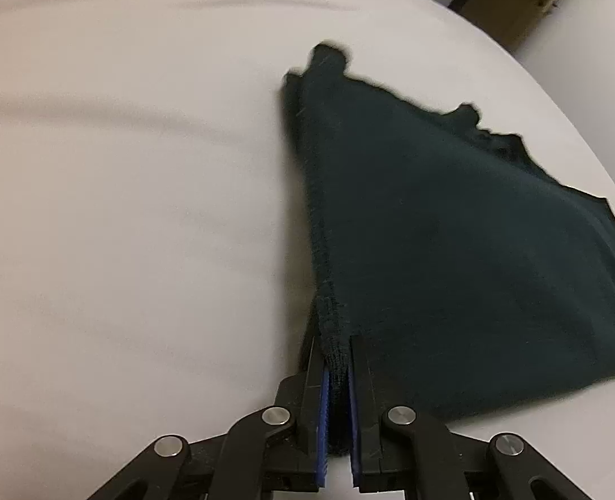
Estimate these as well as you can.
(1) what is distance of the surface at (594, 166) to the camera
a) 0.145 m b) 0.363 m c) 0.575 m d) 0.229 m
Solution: c)
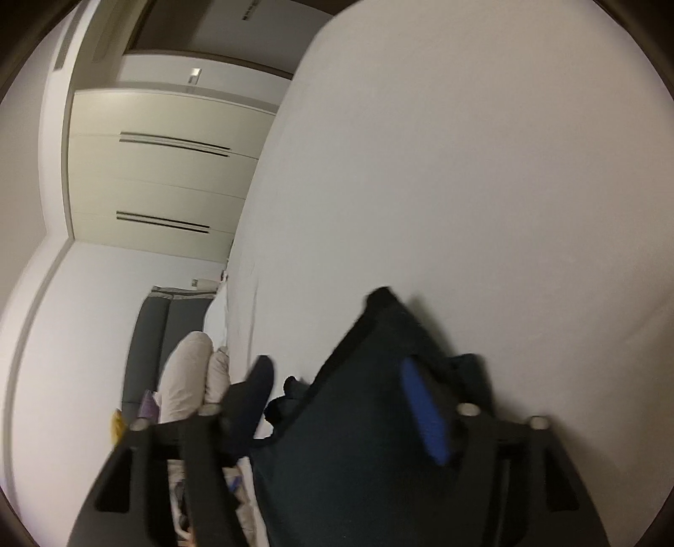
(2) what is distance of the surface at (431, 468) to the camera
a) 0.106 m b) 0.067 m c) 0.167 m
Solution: a)
